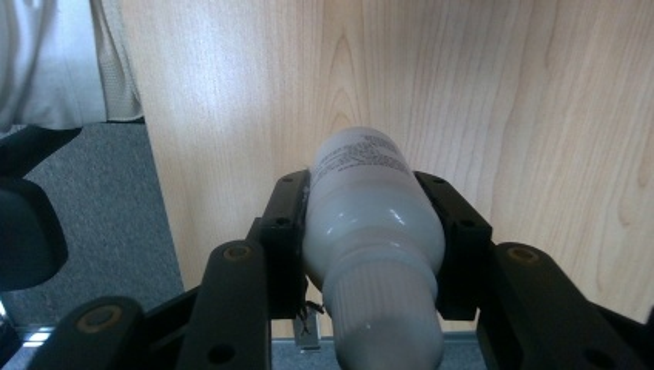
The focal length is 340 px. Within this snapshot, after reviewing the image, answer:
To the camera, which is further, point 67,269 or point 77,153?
point 67,269

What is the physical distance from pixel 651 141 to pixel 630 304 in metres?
0.16

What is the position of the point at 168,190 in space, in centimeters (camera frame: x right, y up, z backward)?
(-11.0, -0.4, -23.3)

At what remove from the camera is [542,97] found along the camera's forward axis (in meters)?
0.22

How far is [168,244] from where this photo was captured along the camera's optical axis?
3.035ft

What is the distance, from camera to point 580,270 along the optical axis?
27.9 cm

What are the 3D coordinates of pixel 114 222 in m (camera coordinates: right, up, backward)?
(-0.566, -0.102, -0.892)

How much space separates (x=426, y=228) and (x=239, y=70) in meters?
0.17

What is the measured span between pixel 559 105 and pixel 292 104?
17.6cm

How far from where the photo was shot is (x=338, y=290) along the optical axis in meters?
0.06

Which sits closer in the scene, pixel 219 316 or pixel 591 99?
pixel 219 316

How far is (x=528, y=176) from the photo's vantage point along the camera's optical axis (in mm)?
241

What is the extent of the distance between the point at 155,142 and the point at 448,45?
19.5 centimetres

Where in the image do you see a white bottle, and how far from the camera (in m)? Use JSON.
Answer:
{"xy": [370, 232], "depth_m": 0.070}

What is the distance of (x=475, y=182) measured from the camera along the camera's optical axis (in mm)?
242

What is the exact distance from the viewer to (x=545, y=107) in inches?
8.66

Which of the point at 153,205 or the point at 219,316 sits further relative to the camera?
the point at 153,205

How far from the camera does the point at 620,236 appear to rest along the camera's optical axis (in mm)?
266
